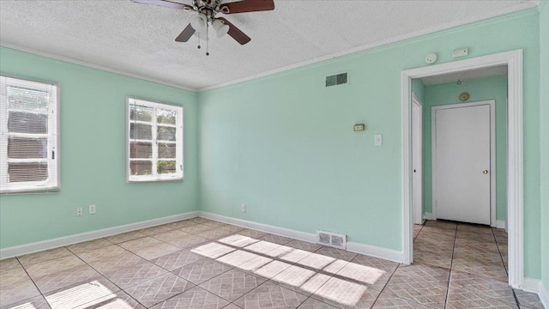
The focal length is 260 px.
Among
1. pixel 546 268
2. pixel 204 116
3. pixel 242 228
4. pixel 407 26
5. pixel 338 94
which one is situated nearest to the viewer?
pixel 546 268

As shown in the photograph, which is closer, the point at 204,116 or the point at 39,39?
the point at 39,39

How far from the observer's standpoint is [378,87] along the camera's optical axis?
3160 mm

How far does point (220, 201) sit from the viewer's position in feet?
16.3

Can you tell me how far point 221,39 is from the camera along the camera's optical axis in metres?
3.06

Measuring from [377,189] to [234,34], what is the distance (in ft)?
7.76

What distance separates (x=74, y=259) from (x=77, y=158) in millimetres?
1418

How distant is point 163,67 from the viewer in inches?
158

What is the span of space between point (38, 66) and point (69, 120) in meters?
0.75

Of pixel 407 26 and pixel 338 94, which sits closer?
pixel 407 26

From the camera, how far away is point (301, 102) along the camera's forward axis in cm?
385

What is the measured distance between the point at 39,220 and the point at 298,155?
3.58 meters

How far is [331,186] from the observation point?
3547 mm

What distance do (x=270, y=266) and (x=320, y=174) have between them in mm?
1400

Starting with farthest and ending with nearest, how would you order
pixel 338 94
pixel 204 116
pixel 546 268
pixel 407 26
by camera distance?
1. pixel 204 116
2. pixel 338 94
3. pixel 407 26
4. pixel 546 268

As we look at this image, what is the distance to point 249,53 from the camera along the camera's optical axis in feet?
11.4

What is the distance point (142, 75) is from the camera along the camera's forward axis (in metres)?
4.39

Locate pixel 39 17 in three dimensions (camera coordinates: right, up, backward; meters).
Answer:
(-2.33, 1.35, -2.57)

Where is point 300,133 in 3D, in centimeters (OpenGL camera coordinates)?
(39, 31, -386)

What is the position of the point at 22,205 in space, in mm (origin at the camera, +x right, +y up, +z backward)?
(-3192, -647, -3289)

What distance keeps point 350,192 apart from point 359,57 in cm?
173

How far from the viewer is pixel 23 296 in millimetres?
2312

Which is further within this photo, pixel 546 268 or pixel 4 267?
pixel 4 267
